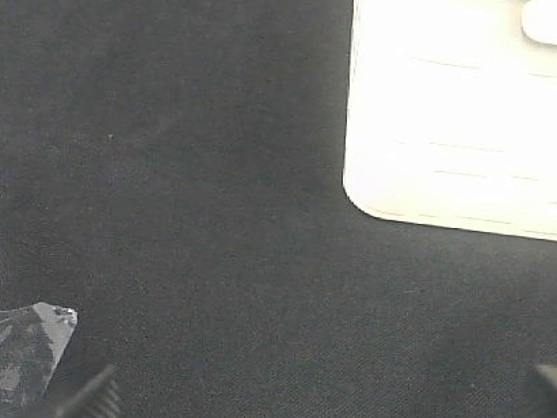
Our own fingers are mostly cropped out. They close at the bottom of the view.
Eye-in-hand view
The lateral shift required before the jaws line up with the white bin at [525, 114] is 12 cm to the right.
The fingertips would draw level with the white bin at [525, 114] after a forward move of 27 cm.
